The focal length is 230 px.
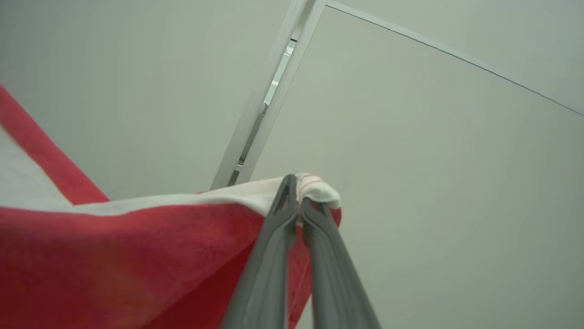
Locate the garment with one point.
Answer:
[114,255]

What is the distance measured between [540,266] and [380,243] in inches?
17.15

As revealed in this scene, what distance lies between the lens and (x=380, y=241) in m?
0.58

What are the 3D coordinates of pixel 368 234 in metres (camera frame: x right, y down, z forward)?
(0.200, 0.185, 0.584)

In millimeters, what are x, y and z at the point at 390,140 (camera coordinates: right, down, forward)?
(263, -59, 596)

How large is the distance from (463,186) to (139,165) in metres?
0.86

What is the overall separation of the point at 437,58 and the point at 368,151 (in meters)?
0.31

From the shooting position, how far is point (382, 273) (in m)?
0.57

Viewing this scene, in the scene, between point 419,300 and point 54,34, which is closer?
point 419,300

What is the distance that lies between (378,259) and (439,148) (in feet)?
1.09

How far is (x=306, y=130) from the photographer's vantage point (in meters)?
0.61

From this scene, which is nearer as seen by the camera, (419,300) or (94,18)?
(419,300)

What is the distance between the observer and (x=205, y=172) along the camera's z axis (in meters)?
0.60

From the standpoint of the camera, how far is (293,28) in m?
0.61

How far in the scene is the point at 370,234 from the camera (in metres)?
0.58

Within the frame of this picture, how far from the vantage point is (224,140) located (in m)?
0.60

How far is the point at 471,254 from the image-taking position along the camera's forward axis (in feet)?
1.87
